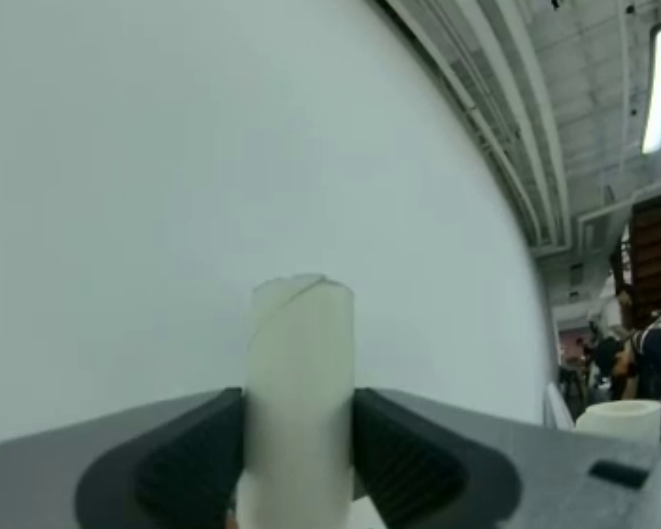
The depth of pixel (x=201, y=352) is 20 cm.
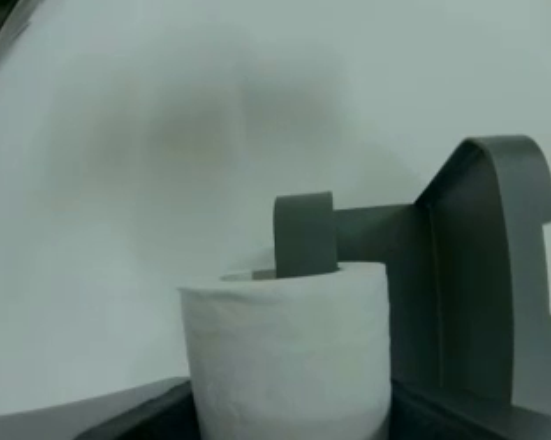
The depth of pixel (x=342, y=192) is 17 cm.
